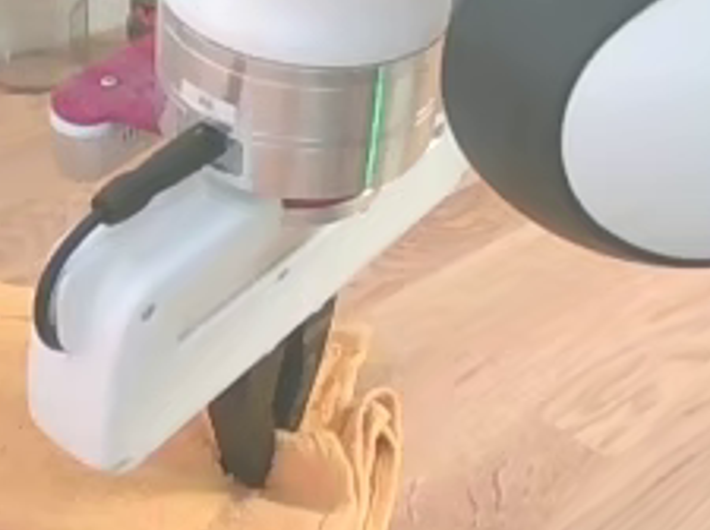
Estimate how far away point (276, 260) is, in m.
0.387
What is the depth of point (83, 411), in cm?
34.5
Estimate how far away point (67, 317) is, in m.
0.326
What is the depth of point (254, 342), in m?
0.394
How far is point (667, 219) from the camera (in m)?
0.239
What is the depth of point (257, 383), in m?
0.428
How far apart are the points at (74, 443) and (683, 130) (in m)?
0.211
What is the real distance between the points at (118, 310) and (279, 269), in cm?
7.2
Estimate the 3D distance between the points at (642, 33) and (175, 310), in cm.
17.2
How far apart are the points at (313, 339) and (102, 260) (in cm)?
14.5
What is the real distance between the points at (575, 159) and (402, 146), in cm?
12.7
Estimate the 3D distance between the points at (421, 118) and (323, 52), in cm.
4.9
